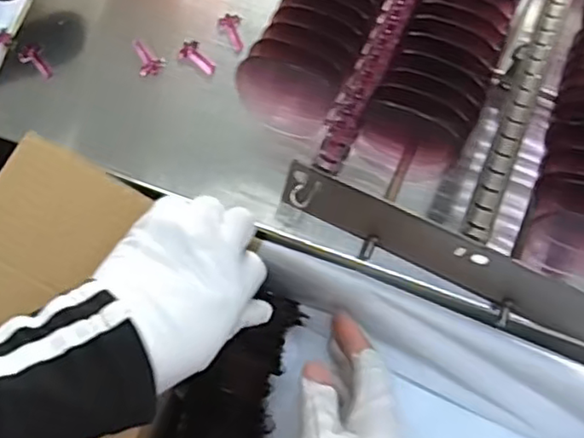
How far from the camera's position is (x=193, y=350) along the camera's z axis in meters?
0.343

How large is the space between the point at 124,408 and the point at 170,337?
0.044 meters

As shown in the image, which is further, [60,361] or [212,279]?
[212,279]

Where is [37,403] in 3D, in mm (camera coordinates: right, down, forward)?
(-118, 85, 294)

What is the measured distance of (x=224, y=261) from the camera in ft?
1.185

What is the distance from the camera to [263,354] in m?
0.430

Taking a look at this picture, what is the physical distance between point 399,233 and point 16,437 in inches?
9.75

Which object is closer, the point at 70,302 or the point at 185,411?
the point at 70,302

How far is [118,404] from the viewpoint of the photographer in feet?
1.088

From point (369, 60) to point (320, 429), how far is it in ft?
0.680

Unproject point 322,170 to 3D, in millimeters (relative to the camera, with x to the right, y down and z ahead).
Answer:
(17, -28, 362)

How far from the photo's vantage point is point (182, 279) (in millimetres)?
345

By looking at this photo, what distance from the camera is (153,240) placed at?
1.154 feet

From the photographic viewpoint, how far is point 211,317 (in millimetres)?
346

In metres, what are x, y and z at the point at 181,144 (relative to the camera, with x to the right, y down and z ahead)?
(-0.152, -0.102, 0.858)

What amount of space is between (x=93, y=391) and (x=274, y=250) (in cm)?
14.5

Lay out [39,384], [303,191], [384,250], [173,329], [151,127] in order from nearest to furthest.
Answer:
[39,384]
[173,329]
[303,191]
[384,250]
[151,127]

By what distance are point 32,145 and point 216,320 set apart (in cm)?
15.5

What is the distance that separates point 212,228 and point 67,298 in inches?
3.51

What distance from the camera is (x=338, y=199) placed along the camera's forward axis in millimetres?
409

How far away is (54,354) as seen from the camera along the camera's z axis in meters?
0.293

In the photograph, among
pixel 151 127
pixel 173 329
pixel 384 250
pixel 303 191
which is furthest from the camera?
pixel 151 127

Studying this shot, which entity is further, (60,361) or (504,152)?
(504,152)
